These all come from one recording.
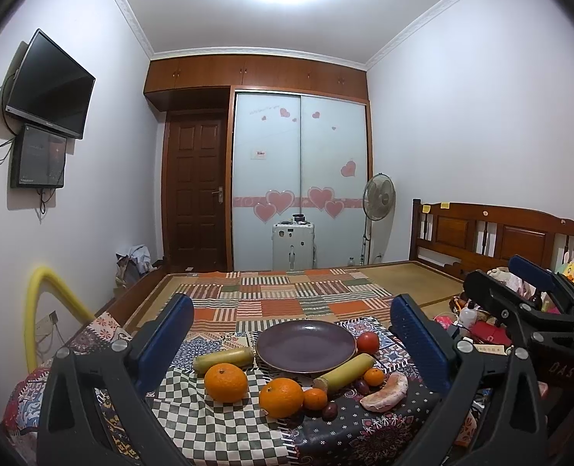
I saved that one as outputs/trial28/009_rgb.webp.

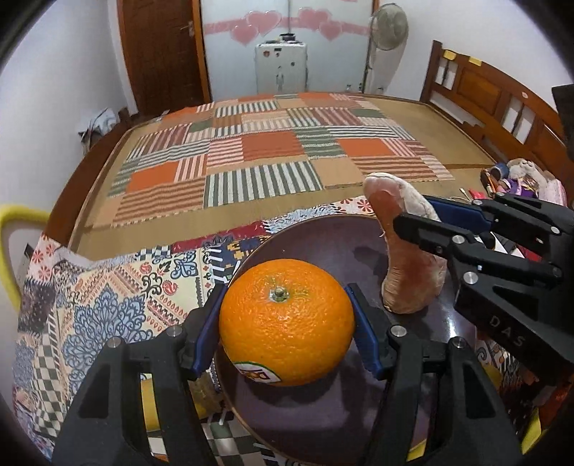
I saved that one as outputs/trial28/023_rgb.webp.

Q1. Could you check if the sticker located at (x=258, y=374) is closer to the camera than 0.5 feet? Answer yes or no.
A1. Yes

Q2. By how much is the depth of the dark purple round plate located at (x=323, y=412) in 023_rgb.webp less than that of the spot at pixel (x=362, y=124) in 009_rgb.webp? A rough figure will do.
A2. 7 feet

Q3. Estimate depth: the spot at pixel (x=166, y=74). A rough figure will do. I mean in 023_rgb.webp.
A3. 5 feet

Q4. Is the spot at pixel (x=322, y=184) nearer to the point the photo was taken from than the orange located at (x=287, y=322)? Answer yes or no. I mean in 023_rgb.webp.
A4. No

